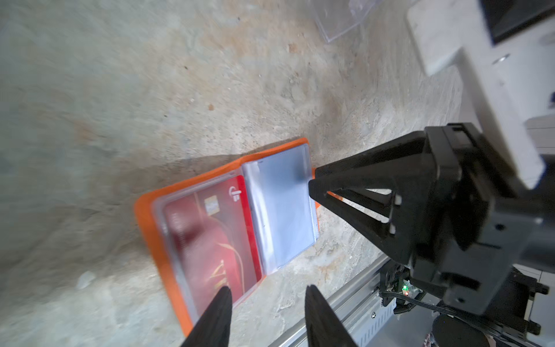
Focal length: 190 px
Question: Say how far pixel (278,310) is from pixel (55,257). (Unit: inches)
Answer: approx. 7.0 inches

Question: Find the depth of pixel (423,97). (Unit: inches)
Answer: approx. 13.3 inches

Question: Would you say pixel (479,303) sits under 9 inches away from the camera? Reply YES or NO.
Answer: YES

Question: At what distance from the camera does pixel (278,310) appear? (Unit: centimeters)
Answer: approx. 19.9 centimeters

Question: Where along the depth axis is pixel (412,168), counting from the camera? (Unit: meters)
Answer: approx. 0.105 meters

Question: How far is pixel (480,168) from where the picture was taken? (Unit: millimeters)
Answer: approx. 98 millimeters

